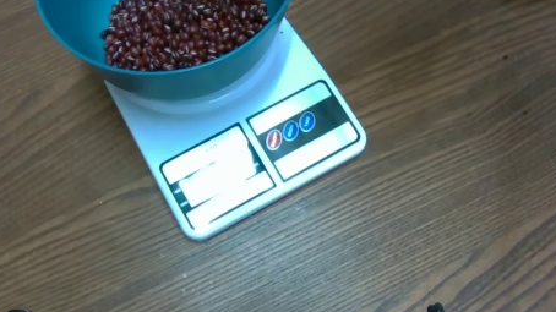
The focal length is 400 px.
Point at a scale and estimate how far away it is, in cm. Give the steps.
Location: (238, 143)
Edge pixels: (148, 165), (326, 72)
Size in the image = √((326 - 148)² + (165 - 72)²) = 201 px
Physical size ≈ 15.2 cm
Depth = focal length · physical size / size in the image = 400 · 15.2 / 201 = 30.2 cm
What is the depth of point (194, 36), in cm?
27.3
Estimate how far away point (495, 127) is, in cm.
30.4
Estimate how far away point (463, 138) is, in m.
0.303
